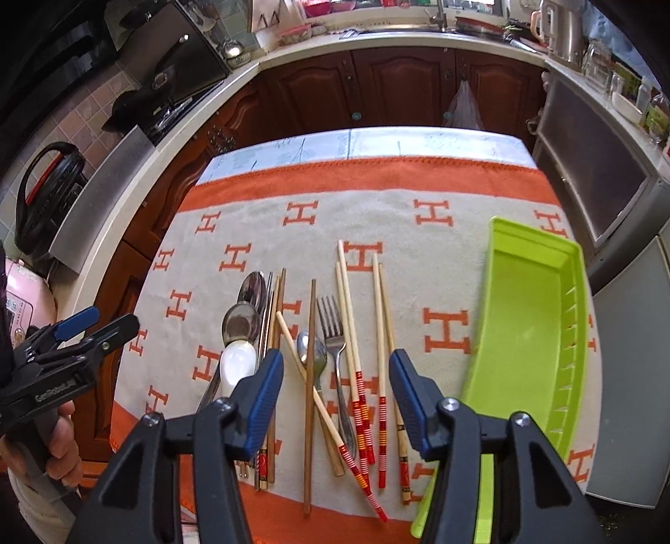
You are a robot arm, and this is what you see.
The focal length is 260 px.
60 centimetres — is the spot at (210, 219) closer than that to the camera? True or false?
true
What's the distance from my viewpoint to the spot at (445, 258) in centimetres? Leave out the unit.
26.1
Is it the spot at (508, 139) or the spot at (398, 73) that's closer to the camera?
spot at (508, 139)
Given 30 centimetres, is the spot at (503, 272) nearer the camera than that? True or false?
true
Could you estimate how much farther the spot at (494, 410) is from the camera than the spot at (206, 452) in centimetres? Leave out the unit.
13.0
